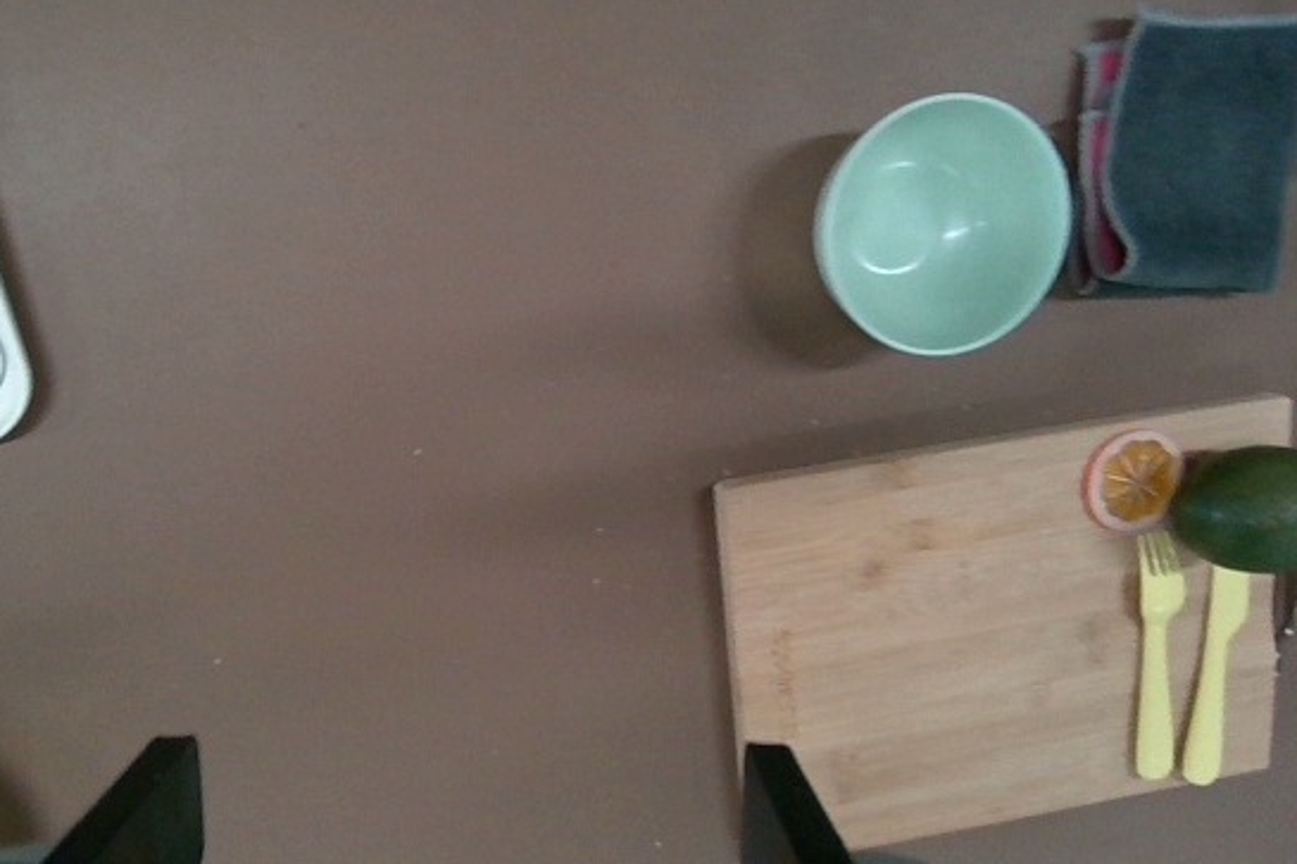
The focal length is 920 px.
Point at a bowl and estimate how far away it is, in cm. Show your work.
Pixel: (945, 205)
Endpoints: (860, 138), (1032, 310)
Size in pixels = √((1032 − 860)² + (310 − 138)²) = 243 px
Real size ≈ 11.6 cm
Depth = focal length × real size ÷ size in pixels = 920 × 11.6 ÷ 243 = 43.9 cm
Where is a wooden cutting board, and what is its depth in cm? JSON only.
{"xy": [934, 610], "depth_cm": 51.3}
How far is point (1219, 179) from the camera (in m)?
0.47
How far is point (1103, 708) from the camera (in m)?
0.54
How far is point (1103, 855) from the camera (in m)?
0.57
